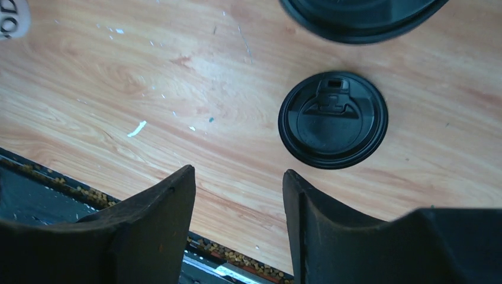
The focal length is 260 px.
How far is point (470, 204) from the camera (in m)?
0.235
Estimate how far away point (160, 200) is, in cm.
9.2
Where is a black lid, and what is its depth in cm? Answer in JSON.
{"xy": [333, 115], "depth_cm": 23.1}
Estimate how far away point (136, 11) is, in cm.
25.3
